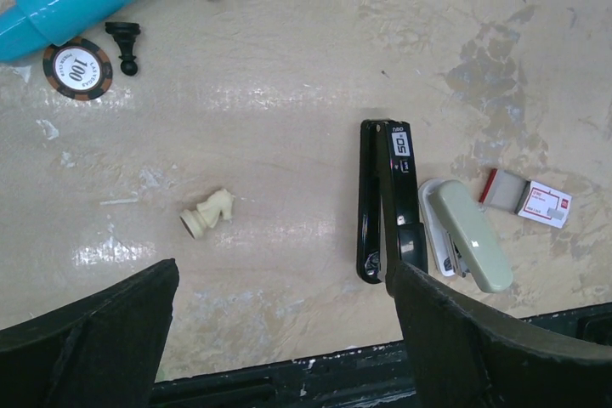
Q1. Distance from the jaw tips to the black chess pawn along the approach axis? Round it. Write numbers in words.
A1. sixteen centimetres

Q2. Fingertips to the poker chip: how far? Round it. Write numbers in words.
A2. twenty-one centimetres

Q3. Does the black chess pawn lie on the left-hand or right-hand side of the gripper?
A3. left

